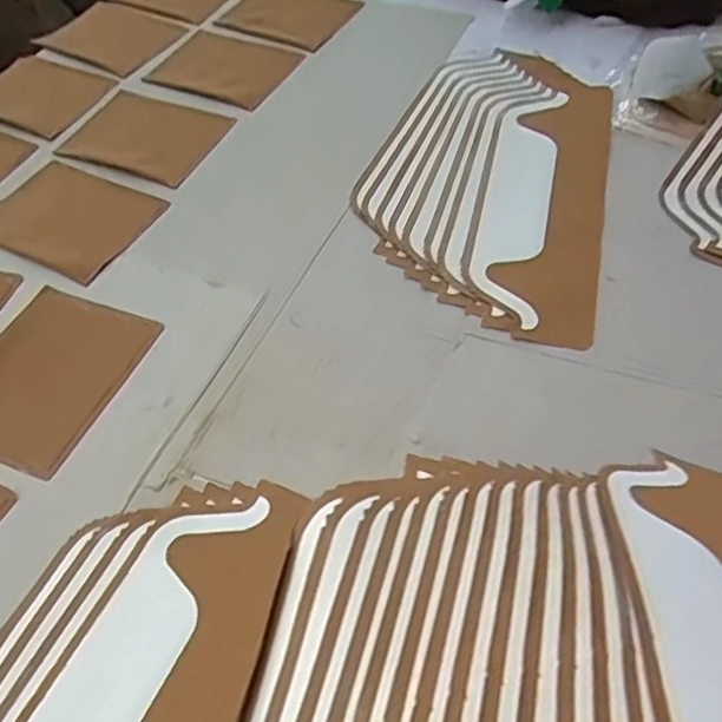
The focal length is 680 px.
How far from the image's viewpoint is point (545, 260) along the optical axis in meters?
0.697

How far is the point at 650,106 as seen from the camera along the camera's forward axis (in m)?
0.836

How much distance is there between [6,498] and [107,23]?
786 millimetres

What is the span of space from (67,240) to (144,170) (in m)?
0.136

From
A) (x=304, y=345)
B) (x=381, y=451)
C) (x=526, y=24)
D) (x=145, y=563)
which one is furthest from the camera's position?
(x=526, y=24)

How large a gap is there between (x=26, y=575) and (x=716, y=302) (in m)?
0.663

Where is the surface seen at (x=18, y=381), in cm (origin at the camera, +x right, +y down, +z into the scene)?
(-31.6, 1.9, 63.1)

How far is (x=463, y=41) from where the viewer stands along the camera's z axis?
3.310 ft

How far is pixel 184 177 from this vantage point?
0.823m

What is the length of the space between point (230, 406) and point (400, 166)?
377 mm

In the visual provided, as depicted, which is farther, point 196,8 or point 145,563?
point 196,8

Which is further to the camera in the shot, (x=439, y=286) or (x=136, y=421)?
(x=439, y=286)

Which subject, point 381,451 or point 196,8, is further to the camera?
point 196,8

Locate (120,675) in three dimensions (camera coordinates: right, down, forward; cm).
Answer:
(-16.8, 22.0, 48.0)

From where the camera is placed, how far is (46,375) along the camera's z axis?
63.4 centimetres

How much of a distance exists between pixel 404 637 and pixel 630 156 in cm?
66.2

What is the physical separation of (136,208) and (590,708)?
69.4cm

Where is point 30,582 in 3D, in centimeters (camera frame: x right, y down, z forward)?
(-25.7, 17.2, 53.2)

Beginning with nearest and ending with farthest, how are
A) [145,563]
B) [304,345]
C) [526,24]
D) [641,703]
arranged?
[641,703] → [145,563] → [304,345] → [526,24]

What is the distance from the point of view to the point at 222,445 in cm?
59.2

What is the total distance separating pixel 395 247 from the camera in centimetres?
72.9

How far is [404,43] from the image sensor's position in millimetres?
983

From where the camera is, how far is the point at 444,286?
0.689 m
